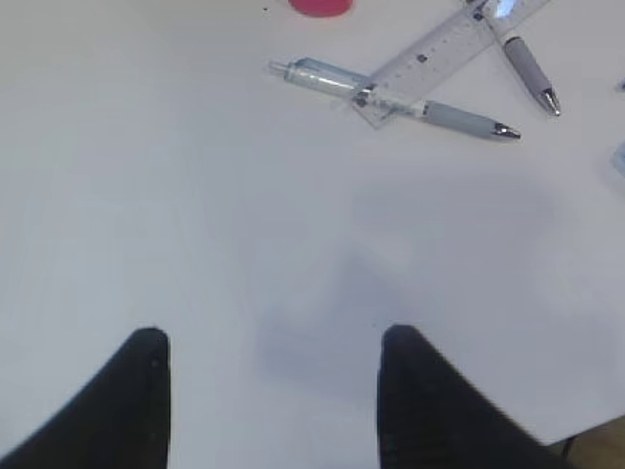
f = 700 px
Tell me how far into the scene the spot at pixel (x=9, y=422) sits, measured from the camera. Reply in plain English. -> I'd say 32.4 cm.
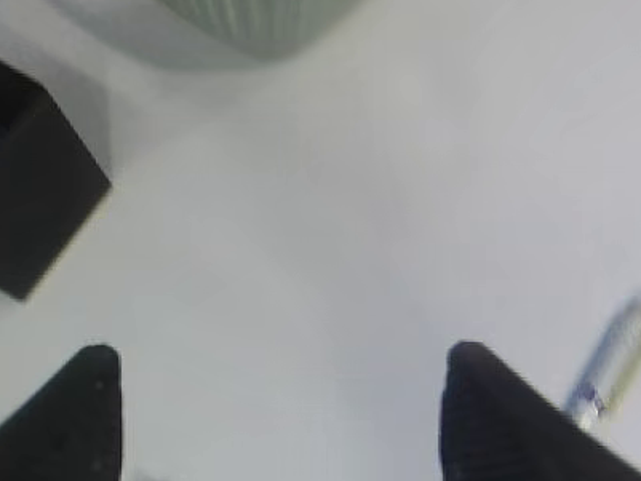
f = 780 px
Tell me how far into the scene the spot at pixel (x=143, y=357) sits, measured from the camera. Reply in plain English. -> I'd say 35.6 cm.
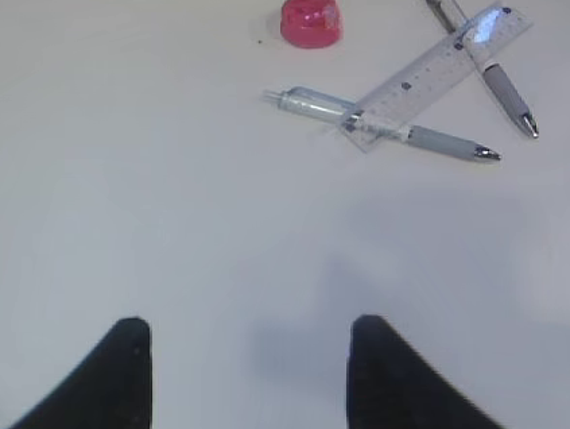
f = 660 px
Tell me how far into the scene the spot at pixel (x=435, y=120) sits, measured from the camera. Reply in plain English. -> I'd say 42.9 cm.
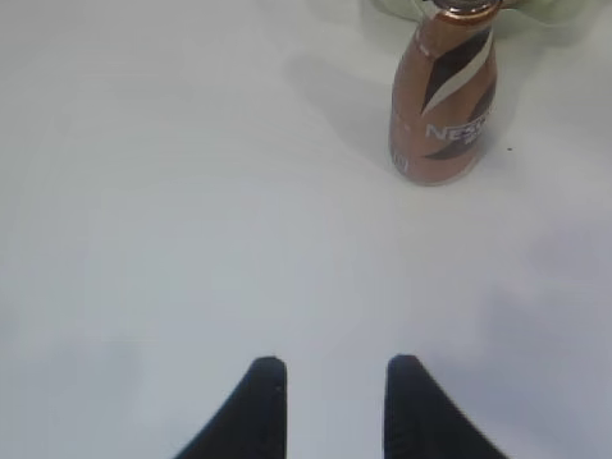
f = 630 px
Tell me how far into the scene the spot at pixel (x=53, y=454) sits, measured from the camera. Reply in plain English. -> I'd say 35.1 cm.
